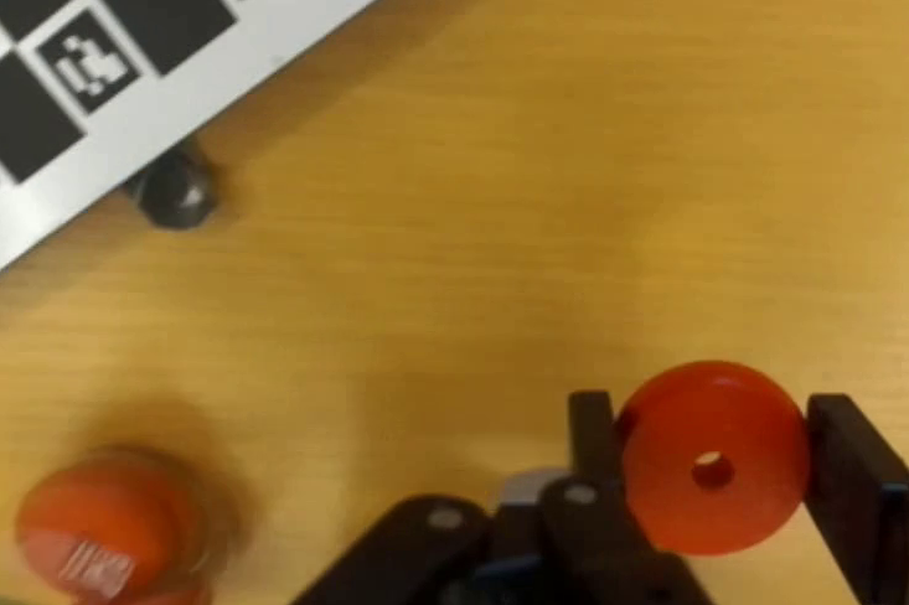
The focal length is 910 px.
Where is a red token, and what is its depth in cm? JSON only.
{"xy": [714, 422], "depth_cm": 16.3}
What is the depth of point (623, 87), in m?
0.198
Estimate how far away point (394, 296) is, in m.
0.219
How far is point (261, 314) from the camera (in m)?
0.221
